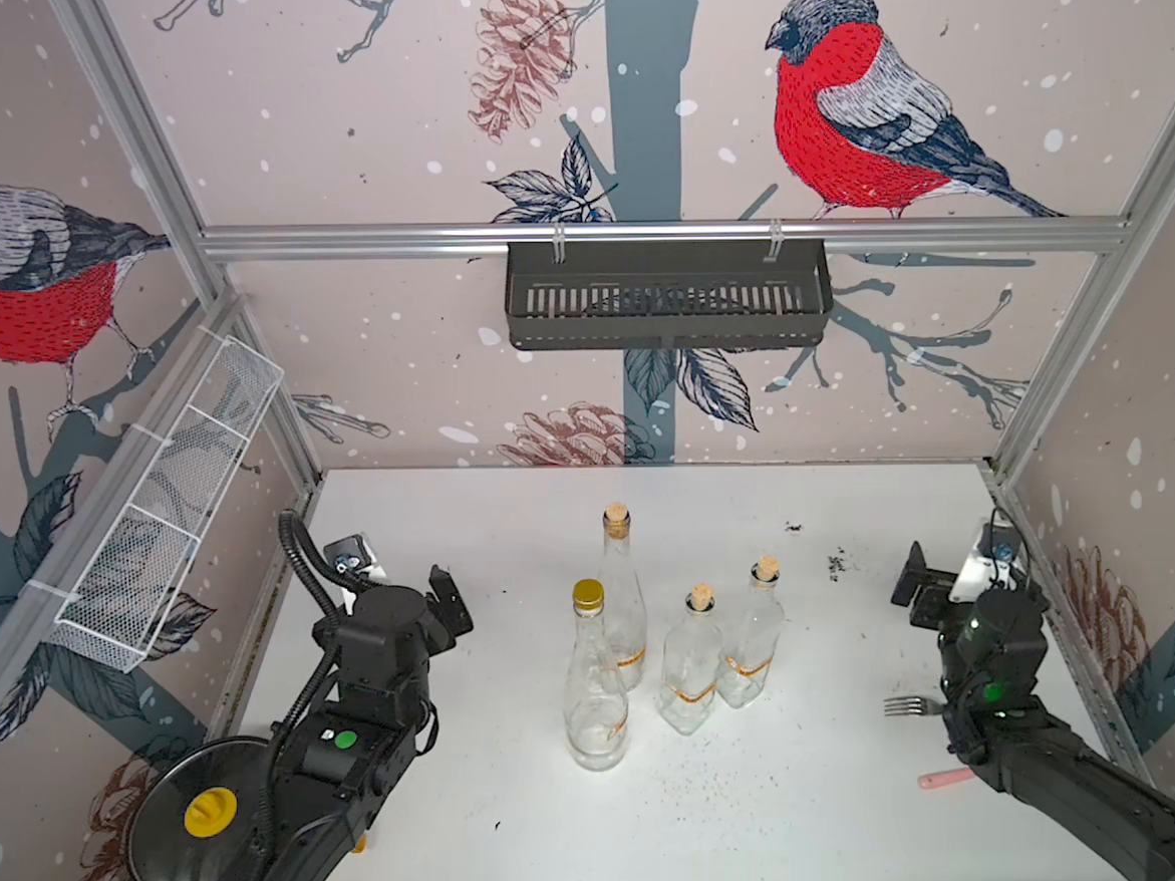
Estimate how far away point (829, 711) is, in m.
0.949
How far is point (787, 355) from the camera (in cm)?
112.1
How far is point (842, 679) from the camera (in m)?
0.985
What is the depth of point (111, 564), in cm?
81.3
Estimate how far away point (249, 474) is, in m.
1.117
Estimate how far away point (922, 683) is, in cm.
97.6
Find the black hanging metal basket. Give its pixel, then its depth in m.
(560, 295), 0.952 m
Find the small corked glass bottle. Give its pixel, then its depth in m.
(687, 693), 0.850 m
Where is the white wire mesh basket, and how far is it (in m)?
(109, 620), 0.728 m
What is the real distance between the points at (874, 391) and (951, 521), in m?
0.242
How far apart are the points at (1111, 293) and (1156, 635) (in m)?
0.461
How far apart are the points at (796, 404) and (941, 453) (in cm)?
28.4
